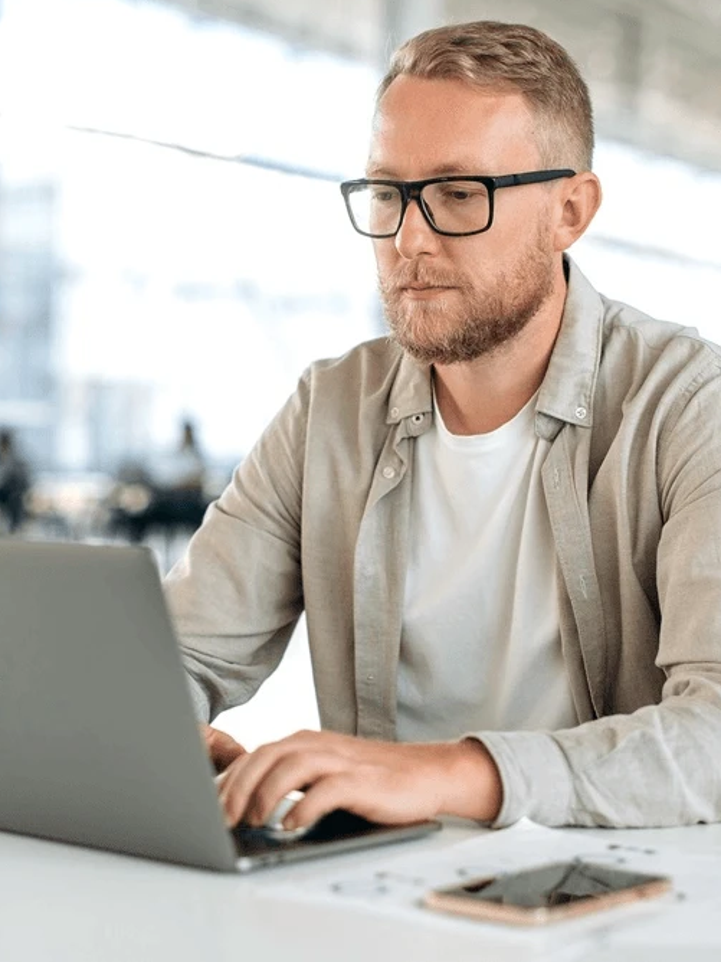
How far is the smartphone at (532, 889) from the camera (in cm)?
94.9
